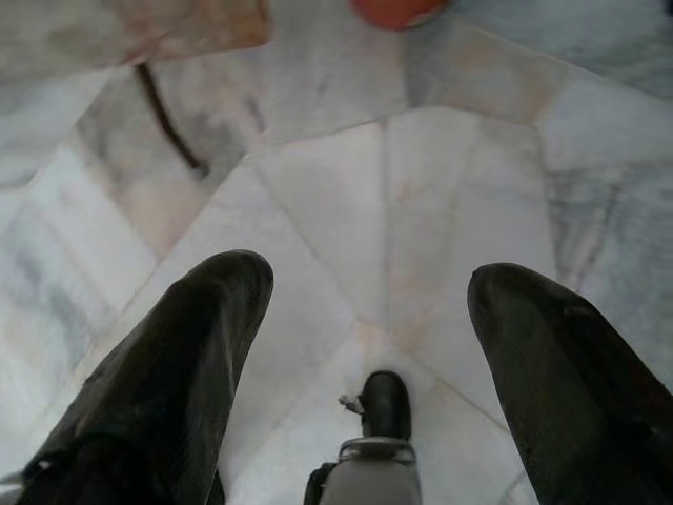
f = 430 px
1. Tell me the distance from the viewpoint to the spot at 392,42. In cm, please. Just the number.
75.5
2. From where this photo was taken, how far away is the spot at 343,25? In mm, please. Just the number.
763
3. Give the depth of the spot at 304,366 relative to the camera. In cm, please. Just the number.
64.9
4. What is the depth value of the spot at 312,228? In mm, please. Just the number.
684
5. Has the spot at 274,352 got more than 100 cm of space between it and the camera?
no
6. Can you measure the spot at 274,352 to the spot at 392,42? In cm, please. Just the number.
58.0
